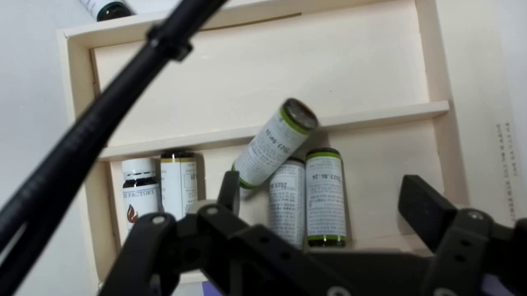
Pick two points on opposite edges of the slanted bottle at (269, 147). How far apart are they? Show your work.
Real size ≈ 2.5 cm
Endpoints: (256, 135), (284, 161)
Size in the image = √((284 - 256)² + (161 - 135)²) = 38 px
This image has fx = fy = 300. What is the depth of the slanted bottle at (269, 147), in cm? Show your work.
Depth = focal length × real size / size in the image = 300 × 2.5 / 38 = 19.7 cm
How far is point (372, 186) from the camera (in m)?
0.218
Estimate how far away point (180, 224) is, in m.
0.114
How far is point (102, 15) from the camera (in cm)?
21.6
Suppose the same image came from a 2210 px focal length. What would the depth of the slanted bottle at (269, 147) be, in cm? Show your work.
Depth = focal length × real size / size in the image = 2210 × 2.5 / 38 = 145.4 cm
